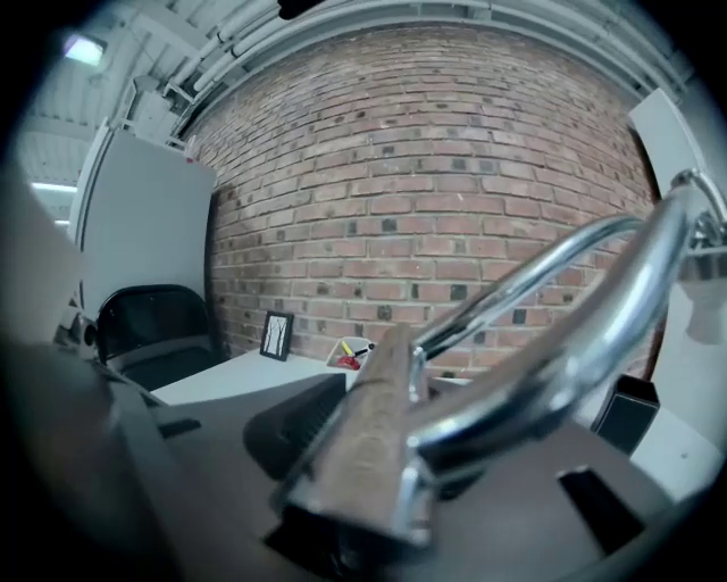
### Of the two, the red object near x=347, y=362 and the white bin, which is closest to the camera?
The red object

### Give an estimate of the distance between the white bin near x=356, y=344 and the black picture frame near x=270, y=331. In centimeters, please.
29.6 cm

